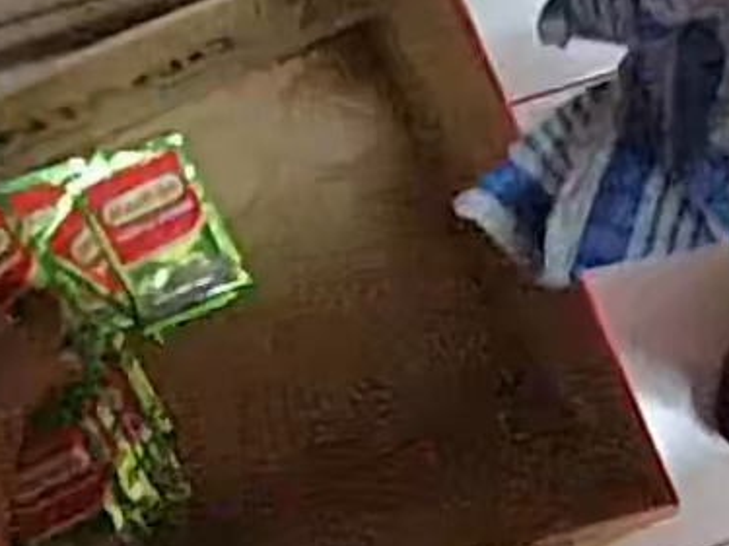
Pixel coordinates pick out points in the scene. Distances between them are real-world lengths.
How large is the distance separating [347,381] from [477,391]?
0.081 metres

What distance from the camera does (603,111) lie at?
44.9 cm

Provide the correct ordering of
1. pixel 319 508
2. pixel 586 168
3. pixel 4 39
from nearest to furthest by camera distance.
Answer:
pixel 586 168 → pixel 4 39 → pixel 319 508

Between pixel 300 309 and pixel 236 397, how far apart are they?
2.55 inches

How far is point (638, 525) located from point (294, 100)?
13.27 inches

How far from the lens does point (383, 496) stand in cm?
76.3

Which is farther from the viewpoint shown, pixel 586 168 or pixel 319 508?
pixel 319 508

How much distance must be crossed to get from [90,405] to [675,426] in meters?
0.358

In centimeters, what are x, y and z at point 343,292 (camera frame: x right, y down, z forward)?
(-1.3, 1.2, 75.1)

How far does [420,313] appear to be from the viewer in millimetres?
759

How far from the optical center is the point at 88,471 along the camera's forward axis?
2.337 ft

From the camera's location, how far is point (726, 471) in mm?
770

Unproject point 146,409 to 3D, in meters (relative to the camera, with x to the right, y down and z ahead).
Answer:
(-0.127, 0.080, 0.726)

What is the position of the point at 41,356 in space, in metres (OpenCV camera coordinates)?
(-0.181, 0.047, 0.702)

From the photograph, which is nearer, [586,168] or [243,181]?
[586,168]

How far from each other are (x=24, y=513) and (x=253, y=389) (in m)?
0.149

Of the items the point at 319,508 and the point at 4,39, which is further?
the point at 319,508

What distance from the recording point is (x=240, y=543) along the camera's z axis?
741 mm

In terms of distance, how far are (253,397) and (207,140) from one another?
154 mm

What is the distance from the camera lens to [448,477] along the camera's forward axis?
0.768 m

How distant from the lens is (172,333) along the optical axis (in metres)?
0.726

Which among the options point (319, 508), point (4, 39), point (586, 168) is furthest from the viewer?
point (319, 508)

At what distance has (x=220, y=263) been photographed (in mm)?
725
